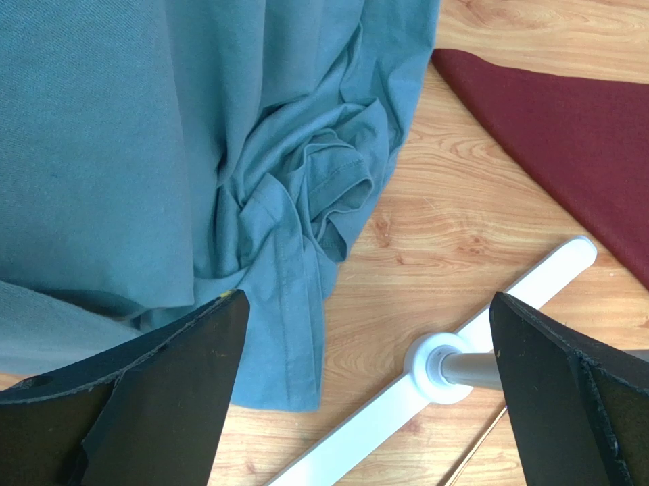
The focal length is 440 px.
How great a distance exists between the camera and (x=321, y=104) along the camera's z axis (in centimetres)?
39.6

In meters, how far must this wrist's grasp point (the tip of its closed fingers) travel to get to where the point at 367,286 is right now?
0.24

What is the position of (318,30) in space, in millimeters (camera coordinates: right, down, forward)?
(-4, -156, 324)

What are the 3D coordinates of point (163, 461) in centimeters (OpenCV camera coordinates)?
(-3.3, 4.5, 9.4)

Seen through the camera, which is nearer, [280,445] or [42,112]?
[42,112]

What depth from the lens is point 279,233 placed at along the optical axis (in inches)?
14.03

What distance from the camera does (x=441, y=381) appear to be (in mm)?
336

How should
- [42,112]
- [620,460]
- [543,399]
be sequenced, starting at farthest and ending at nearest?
[42,112]
[543,399]
[620,460]

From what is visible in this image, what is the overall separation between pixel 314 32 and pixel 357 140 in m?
0.10

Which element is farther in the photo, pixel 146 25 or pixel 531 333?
pixel 146 25

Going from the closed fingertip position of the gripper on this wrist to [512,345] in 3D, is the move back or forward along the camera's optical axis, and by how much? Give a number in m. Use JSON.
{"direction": "back", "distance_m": 0.028}

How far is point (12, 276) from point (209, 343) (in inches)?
4.04

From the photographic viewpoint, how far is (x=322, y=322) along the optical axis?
362 mm

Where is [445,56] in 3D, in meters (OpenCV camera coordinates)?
(0.124, -0.191, 0.437)

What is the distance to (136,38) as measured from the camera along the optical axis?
15.1cm

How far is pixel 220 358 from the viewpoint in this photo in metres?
0.13

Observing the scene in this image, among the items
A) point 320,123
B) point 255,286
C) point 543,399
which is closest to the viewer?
point 543,399

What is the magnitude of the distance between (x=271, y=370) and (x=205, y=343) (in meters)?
0.25

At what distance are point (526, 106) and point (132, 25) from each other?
40.9 cm

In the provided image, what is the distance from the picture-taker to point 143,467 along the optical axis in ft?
0.28

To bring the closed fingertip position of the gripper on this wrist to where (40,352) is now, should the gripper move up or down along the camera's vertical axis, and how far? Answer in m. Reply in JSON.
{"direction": "down", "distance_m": 0.028}

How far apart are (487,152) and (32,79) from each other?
38.6 cm

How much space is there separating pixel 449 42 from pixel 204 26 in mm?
323

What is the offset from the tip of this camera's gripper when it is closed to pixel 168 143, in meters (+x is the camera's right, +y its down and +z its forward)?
(-0.079, -0.062, 0.040)

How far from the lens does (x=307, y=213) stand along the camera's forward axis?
1.201ft

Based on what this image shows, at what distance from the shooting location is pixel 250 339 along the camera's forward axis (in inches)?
13.92
